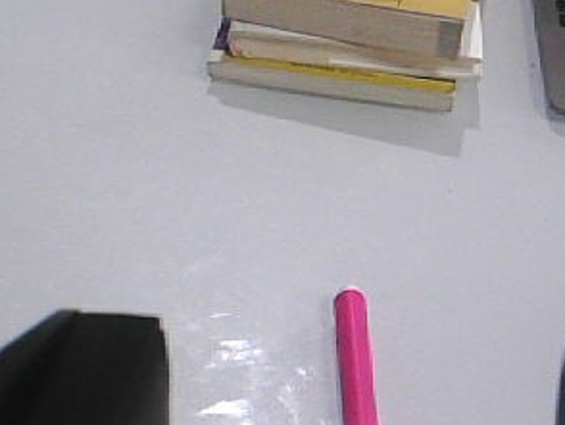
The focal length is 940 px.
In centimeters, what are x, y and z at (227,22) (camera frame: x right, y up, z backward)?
(-3.4, 11.9, -59.3)

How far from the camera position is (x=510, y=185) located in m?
0.538

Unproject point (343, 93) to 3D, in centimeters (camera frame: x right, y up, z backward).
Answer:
(3.7, 7.4, -58.0)

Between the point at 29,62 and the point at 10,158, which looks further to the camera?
the point at 29,62

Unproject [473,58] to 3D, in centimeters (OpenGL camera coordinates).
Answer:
(11.6, 9.4, -56.4)

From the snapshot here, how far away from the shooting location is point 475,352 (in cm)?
45.6

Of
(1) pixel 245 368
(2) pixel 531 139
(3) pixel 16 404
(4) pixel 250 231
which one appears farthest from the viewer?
(2) pixel 531 139

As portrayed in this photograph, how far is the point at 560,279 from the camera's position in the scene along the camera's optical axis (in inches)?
19.30

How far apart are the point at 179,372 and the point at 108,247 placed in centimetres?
8.5

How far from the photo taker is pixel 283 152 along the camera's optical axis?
548 millimetres

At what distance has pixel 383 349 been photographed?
0.456 metres

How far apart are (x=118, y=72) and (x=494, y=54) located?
0.811 ft

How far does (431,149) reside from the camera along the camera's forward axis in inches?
21.92

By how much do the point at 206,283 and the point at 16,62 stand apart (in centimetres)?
20.9

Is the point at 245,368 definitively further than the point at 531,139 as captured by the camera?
No

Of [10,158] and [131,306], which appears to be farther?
[10,158]

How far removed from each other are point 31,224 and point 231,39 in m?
0.165

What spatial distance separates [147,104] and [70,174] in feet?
0.230

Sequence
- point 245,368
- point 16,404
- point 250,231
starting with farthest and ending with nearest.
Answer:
point 250,231 > point 245,368 > point 16,404

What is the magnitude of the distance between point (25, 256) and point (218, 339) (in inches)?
4.24

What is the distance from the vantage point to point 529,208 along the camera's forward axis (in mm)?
525

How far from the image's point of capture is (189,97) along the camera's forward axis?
57.7 cm

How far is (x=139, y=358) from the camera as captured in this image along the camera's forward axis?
10.6 centimetres
